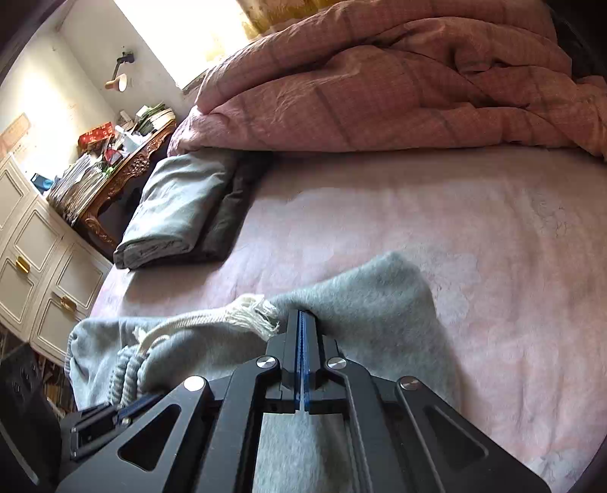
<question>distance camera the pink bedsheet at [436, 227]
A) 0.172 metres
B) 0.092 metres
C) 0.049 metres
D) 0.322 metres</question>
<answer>A)</answer>
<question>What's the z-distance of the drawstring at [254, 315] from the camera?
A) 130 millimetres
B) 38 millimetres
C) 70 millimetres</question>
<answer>A)</answer>
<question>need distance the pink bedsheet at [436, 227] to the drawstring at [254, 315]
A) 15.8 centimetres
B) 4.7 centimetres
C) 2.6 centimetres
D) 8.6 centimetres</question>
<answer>A)</answer>
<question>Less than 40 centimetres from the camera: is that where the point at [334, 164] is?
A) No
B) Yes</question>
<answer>B)</answer>
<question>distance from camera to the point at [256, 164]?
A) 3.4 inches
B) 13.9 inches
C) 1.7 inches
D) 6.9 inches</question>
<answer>B)</answer>
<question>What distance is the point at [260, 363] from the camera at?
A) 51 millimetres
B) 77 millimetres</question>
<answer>B)</answer>
